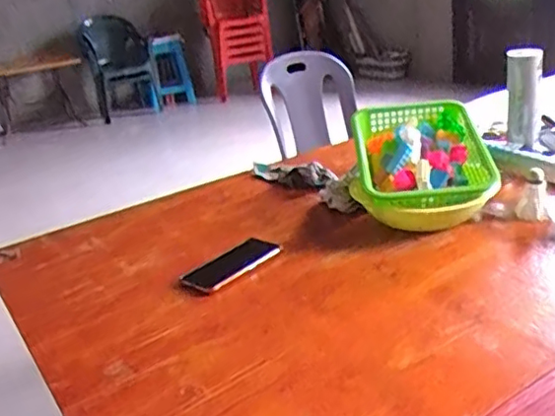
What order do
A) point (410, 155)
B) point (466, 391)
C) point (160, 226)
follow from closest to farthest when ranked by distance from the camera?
point (466, 391) < point (410, 155) < point (160, 226)

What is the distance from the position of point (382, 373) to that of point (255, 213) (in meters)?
0.549

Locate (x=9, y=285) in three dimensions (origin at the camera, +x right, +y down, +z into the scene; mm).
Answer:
(-464, 134, 1095)

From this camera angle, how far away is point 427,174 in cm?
106.2

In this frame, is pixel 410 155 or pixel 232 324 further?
pixel 410 155

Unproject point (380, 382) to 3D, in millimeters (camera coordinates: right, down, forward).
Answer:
(115, 196, 693)

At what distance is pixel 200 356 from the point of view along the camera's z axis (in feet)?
2.620

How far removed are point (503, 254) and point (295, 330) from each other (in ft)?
1.212

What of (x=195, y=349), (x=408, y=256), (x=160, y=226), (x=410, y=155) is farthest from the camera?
(x=160, y=226)

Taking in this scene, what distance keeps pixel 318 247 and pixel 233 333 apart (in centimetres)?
25.5

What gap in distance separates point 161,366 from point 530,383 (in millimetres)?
439

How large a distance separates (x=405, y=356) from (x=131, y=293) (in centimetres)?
46.6

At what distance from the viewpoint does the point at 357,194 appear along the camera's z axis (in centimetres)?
112.9

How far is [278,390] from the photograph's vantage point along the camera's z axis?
71.0cm

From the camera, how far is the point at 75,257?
1142 millimetres

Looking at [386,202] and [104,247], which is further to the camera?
[104,247]

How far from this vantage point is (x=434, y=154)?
1.119m

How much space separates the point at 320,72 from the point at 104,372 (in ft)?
5.503

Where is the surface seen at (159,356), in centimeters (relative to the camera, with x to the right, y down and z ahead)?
(-15.4, 19.3, 81.4)

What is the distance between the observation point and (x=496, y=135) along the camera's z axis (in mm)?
1337

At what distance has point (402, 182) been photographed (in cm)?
106.2

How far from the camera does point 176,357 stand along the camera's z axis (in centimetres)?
80.1

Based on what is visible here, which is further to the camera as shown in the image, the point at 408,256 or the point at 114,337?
the point at 408,256
